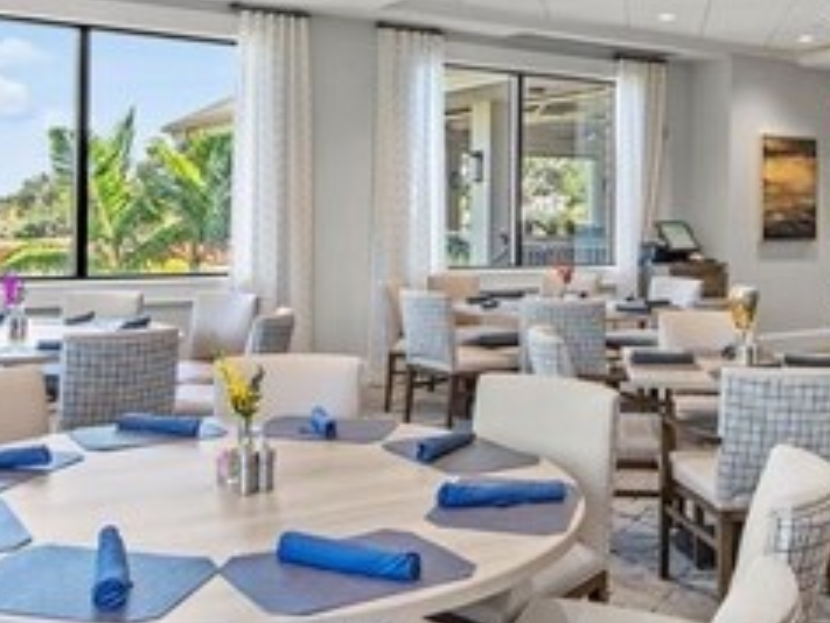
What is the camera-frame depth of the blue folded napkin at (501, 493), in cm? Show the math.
Edges: (436, 494), (566, 492)
Physical size across the view ≈ 28.3 cm
Size in the image = √((566 - 436)² + (494 - 492)²) = 130 px
Focal length ≈ 1000 px
Distance = focal length · physical size / size in the image = 1000 · 28.3 / 130 = 217.7 cm
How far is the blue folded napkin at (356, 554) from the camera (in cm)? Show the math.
Edges: (275, 547), (421, 568)
Physical size across the view ≈ 26.0 cm
Size in the image = √((421 - 275)² + (568 - 547)²) = 148 px
Distance = focal length · physical size / size in the image = 1000 · 26.0 / 148 = 175.7 cm
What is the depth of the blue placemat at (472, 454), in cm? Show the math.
Edges: (390, 454), (538, 458)
Physical size across the view ≈ 37.8 cm
Size in the image = √((538 - 390)² + (458 - 454)²) = 148 px
Distance = focal length · physical size / size in the image = 1000 · 37.8 / 148 = 255.4 cm
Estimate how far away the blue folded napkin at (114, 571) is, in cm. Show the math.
Edges: (115, 526), (107, 618)
Physical size across the view ≈ 15.2 cm
Size in the image = √((115 - 107)² + (618 - 526)²) = 92 px
Distance = focal length · physical size / size in the image = 1000 · 15.2 / 92 = 165.2 cm
